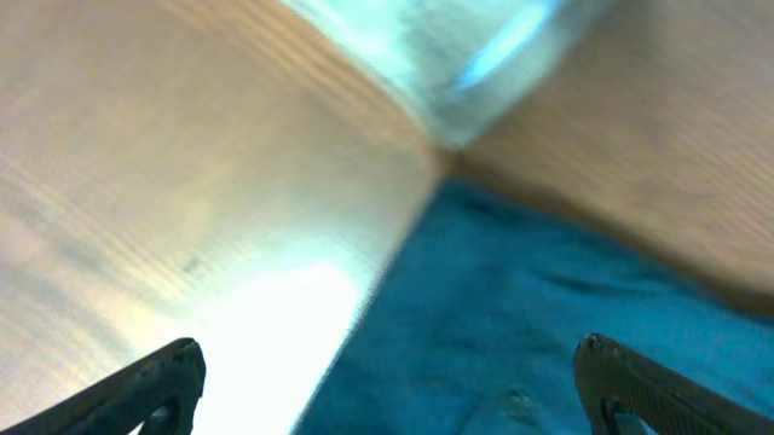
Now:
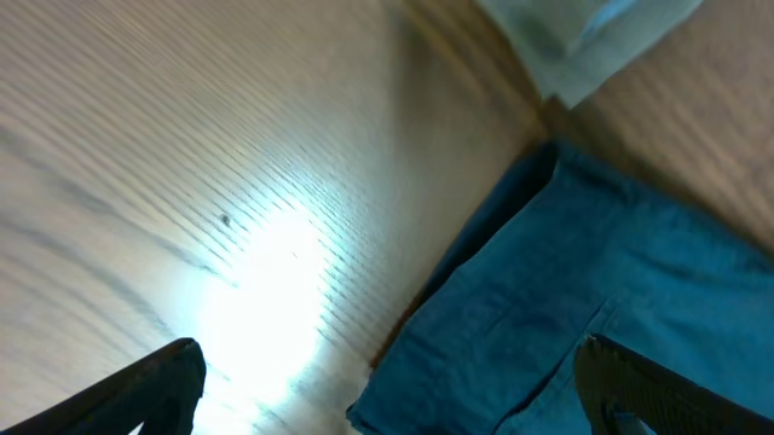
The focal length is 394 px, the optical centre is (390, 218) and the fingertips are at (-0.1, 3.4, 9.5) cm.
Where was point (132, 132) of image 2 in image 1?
[123, 196]
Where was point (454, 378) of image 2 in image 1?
[390, 407]
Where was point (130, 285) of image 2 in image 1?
[112, 324]
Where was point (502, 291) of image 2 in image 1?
[417, 315]
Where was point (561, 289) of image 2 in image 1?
[473, 311]
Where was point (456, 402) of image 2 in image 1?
[394, 430]
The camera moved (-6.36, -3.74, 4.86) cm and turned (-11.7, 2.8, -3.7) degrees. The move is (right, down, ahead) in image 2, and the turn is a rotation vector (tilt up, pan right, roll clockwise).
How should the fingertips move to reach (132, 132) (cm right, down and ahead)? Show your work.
In image 1: (123, 196)
Lens distortion: small
Without the rotation = (123, 196) rotated by (11.7, -2.8, 3.7) degrees = (88, 91)
Shift in x = 88 - 132 = -44 px
Pixels from centre = 88 - 390 = -302 px
Depth = (focal length * move right - pixels from centre * move ahead) / shift = (394 * (-6.36) - (-302) * 4.86) / (-44) = (-2505.84 - (-1467.72)) / (-44) = -1038.12 / (-44) = 23.6 cm
Right of the camera ~ -15.7 cm
Down from the camera ~ -5.2 cm
From the fingertips = (right, down, depth) - fingertips = (-15.7, -5.2, 23.6) - (-0.1, 3.4, 9.5) = (-15.6, -8.6, 14.1) cm
Between the fingers? no
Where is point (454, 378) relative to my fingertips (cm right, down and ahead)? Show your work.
In image 1: (390, 407)
Lens distortion: small
Without the rotation = (390, 407) rotated by (11.7, -2.8, 3.7) degrees = (362, 315)
Shift in x = 362 - 454 = -92 px
Pixels from centre = 362 - 390 = -28 px
Depth = (focal length * move right - pixels from centre * move ahead) / shift = (394 * (-6.36) - (-28) * 4.86) / (-92) = (-2505.84 - (-136.08)) / (-92) = -2369.76 / (-92) = 25.8 cm
Right of the camera = (x - centre x) * depth / focal length = (454 - 390) * 25.8 / 394 = 4.2 cm
Down from the camera = (y - centre y) * depth / focal length = (378 - 218) * 25.8 / 394 = 10.5 cm
From the fingertips = (right, down, depth) - fingertips = (4.2, 10.5, 25.8) - (-0.1, 3.4, 9.5) = (4.3, 7.1, 16.3) cm
Between the fingers? no
